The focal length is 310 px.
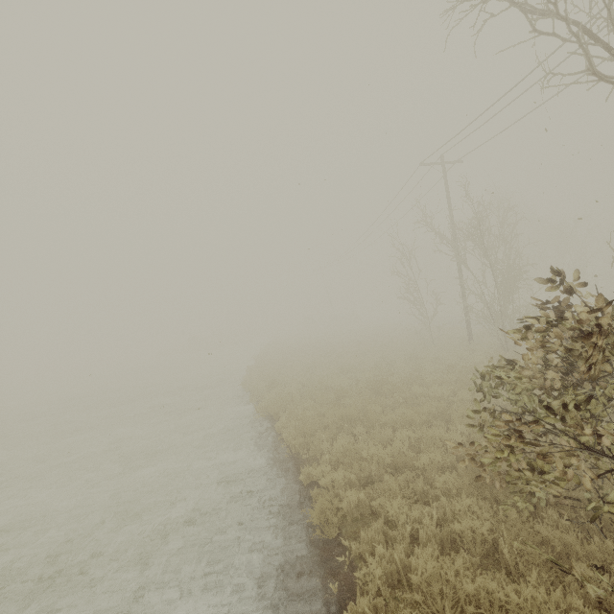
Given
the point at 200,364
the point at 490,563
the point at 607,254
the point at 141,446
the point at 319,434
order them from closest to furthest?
1. the point at 490,563
2. the point at 319,434
3. the point at 141,446
4. the point at 200,364
5. the point at 607,254

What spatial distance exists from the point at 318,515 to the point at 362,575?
3.54 ft

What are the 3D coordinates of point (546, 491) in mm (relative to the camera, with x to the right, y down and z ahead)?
(3844, 2966, 4930)

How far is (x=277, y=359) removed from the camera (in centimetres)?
2539

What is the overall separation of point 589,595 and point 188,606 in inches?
210

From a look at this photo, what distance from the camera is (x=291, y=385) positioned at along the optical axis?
15789mm

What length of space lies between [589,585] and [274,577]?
158 inches

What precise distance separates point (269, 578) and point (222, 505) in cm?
271

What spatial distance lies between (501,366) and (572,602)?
8.98 ft

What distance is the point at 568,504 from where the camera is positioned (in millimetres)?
4648

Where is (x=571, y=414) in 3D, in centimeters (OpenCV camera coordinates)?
(295, 121, 343)

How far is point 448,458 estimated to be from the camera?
22.7 feet

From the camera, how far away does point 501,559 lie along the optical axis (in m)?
4.25

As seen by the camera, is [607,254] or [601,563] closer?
[601,563]

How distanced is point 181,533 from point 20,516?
547cm

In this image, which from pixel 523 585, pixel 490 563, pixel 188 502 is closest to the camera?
pixel 523 585

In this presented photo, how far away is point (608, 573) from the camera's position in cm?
394

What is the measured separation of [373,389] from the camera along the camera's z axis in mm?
12500

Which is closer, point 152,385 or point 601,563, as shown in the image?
point 601,563

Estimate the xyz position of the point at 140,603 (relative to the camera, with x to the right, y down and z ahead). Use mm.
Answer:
(-2673, 4768, 4930)

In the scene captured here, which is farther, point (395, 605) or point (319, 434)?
point (319, 434)
